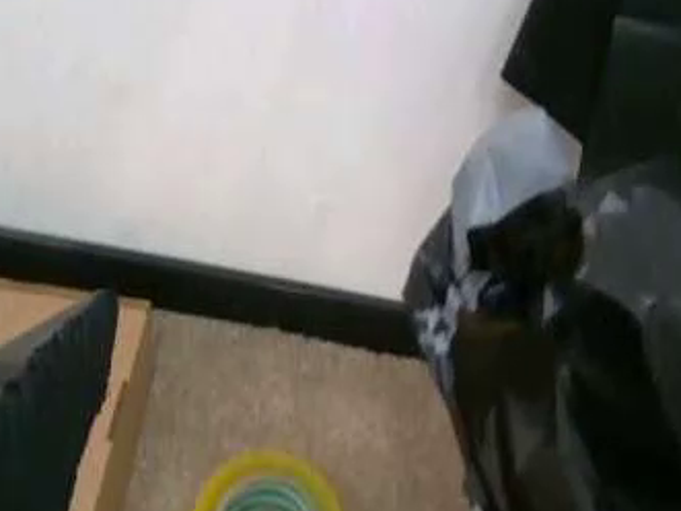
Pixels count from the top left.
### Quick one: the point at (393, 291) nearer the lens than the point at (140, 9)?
No.

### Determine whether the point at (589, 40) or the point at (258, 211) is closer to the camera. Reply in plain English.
Of the point at (589, 40) and the point at (258, 211), the lower depth value goes to the point at (589, 40).

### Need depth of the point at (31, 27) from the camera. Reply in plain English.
The estimated depth of the point at (31, 27) from the camera is 23 in.

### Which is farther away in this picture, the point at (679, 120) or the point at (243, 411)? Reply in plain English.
In terms of distance to the camera, between the point at (679, 120) and the point at (243, 411) the larger belongs to the point at (243, 411).

